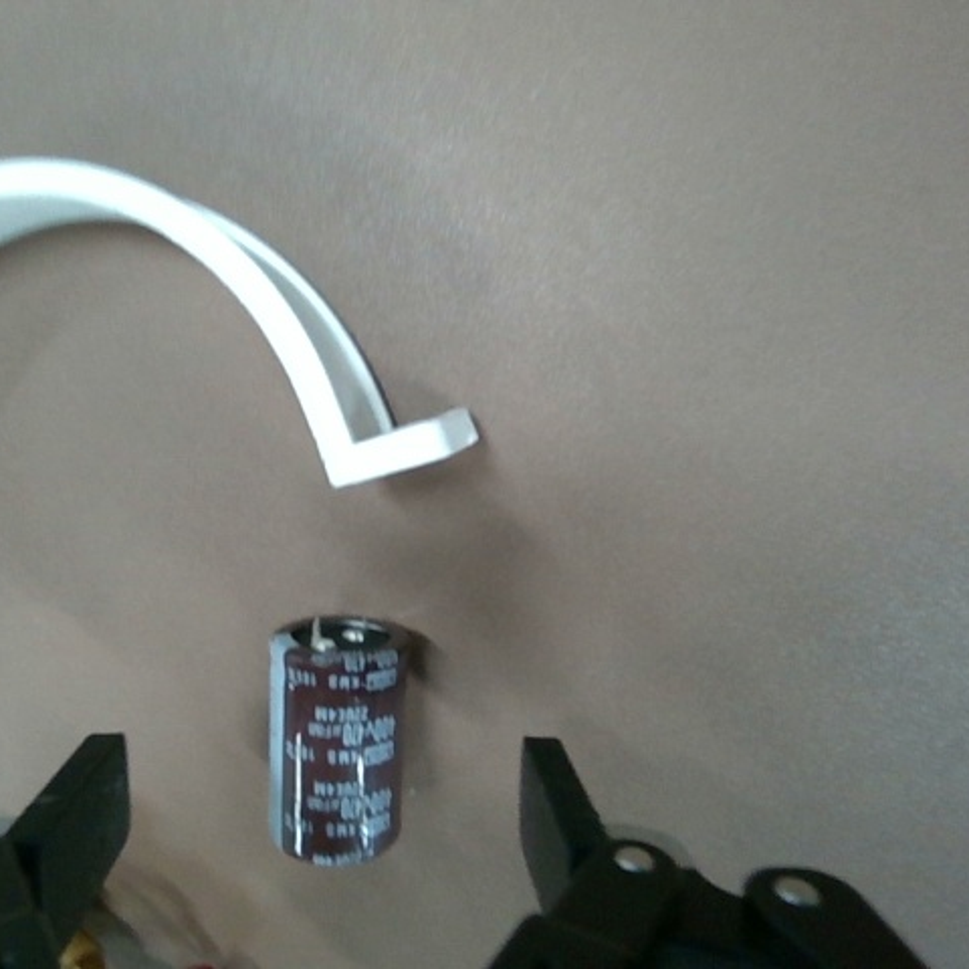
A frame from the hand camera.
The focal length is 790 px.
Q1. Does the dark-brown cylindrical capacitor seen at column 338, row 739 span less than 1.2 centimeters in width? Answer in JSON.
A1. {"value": false}

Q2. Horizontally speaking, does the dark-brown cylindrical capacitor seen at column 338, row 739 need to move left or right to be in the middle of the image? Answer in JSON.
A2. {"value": "right"}

